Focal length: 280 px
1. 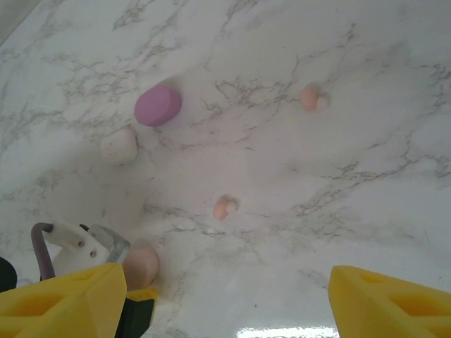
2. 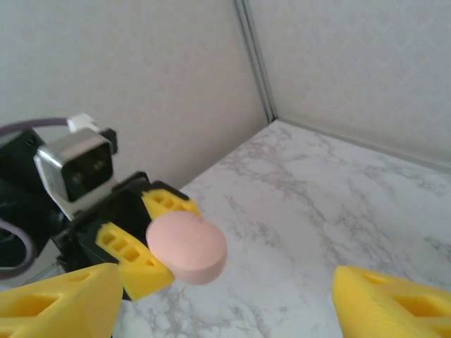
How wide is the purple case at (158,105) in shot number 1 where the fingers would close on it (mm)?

62

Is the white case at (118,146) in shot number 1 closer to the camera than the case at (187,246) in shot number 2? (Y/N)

N.

